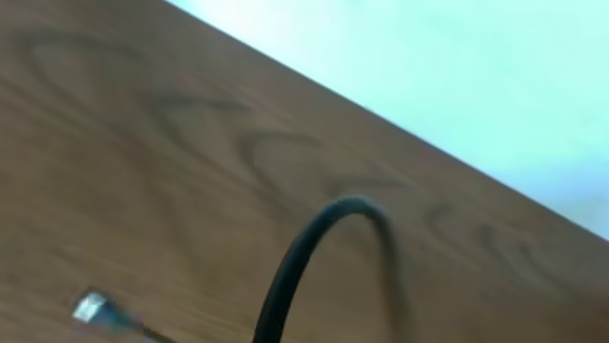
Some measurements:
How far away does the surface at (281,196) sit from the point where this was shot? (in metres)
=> 0.525 metres
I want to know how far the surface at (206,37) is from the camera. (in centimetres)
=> 52.7 centimetres
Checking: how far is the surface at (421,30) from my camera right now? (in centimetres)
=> 51.2 centimetres
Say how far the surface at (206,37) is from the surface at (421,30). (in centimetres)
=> 19.4 centimetres
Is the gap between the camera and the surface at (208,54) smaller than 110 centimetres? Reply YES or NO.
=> YES
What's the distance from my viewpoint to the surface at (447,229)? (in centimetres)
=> 64.9 centimetres
